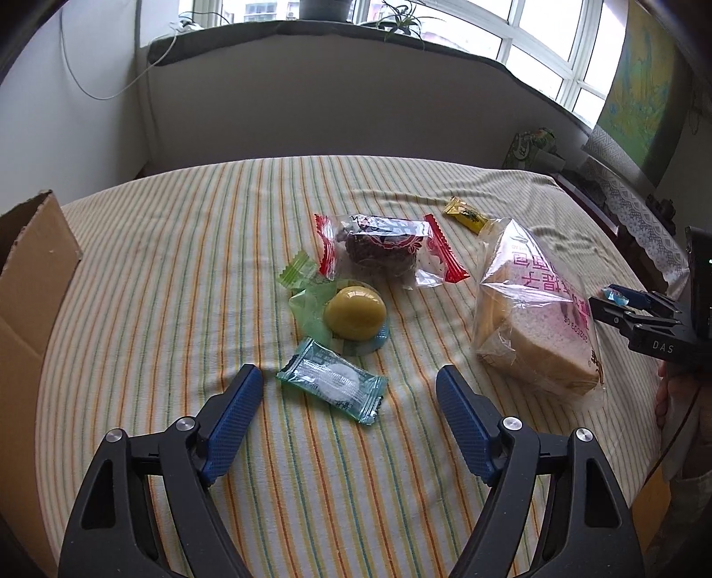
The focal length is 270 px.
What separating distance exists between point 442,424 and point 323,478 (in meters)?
0.057

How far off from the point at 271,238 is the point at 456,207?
157mm

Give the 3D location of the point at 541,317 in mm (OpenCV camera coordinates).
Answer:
(96, 11, 113)

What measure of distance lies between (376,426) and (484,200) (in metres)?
0.248

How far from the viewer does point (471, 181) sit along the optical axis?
269 mm

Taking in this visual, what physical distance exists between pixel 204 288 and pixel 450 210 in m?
0.195

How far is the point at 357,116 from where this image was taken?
0.566 m

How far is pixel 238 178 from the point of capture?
0.684ft

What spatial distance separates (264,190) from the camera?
201 millimetres

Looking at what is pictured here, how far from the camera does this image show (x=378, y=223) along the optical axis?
15.2 cm

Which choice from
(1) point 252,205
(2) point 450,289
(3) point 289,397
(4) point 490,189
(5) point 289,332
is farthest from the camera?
(4) point 490,189

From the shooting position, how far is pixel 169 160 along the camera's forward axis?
52.2cm

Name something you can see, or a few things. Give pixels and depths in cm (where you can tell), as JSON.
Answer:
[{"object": "teal-wrapped snack", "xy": [332, 387], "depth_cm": 11.2}, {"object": "striped tablecloth", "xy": [179, 267], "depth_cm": 14.4}, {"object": "cardboard box", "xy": [27, 312]}, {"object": "small yellow candy", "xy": [468, 215], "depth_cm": 20.9}, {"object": "green wrapper", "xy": [350, 314], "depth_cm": 12.4}]

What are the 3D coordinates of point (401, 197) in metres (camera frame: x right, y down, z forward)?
(0.043, -0.083, 0.218)

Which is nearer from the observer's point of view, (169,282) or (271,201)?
(169,282)

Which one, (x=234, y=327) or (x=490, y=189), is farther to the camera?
(x=490, y=189)

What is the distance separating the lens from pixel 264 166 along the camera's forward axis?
0.740ft

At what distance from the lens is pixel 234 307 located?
0.134 meters
